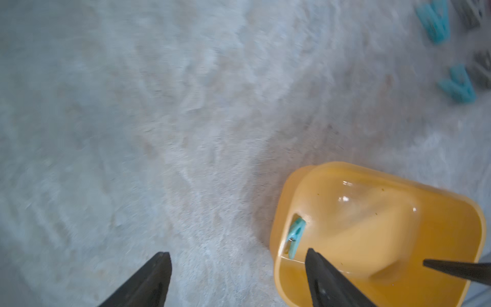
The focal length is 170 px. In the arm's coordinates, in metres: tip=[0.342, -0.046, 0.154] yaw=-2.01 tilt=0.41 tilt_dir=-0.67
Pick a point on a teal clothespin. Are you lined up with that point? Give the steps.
Teal clothespin: pixel (432, 13)
Spot straight below the gripper: (230, 191)
Error right in the image ≈ 0.277 m
Error up in the image ≈ 0.225 m
Image right, in the arm's axes = (cos(yaw), sin(yaw)) = (cos(-2.01), sin(-2.01)) = (-0.425, -0.905)
Image up, in the arm's axes = (-sin(yaw), cos(yaw)) = (0.905, -0.425)
Move = error right * image right + error up * image up = 0.277 * (-0.425, -0.905) + 0.225 * (0.905, -0.425) = (0.086, -0.346) m
Target = tip + move = (0.342, -0.046) + (0.086, -0.346) = (0.428, -0.392) m
Distance to move = sqrt(0.086^2 + (-0.346)^2) = 0.357 m
Lined up (within 0.02 m)? 0.357 >= 0.02, so no
